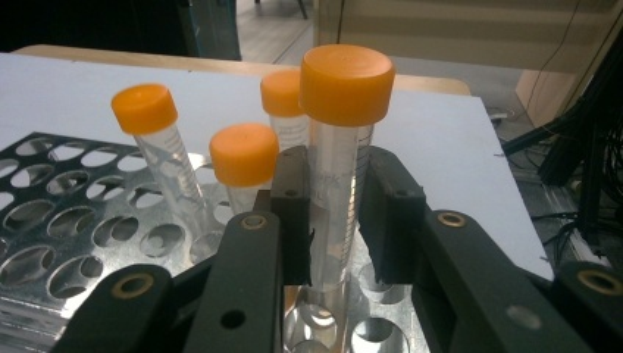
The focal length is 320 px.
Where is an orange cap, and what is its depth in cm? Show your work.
Position in the image: (143, 106)
Edge pixels: (118, 119), (171, 98)
Apparent span = √((171 − 118)² + (119 − 98)²) = 57 px
Physical span ≈ 2.0 cm
Depth = focal length × physical span ÷ apparent span = 320 × 2.0 ÷ 57 = 11.2 cm
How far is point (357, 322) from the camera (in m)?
0.11
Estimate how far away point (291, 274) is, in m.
0.08
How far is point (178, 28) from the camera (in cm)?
146.1
